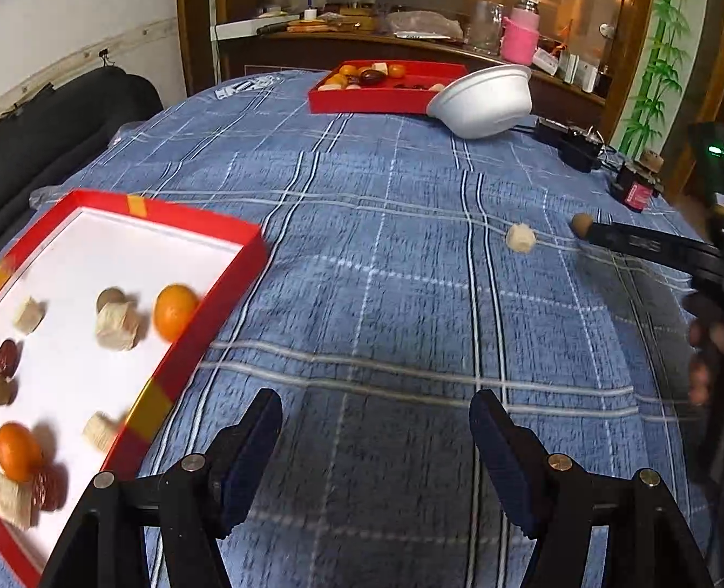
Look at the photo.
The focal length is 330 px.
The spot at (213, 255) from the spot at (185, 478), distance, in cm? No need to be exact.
about 18 cm
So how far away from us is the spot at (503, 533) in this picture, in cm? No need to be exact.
about 11 cm
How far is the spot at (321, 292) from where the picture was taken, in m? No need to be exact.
about 0.20 m
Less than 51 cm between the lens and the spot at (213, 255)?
yes
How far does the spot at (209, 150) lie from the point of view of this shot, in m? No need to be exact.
about 0.33 m
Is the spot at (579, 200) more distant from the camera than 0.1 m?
yes
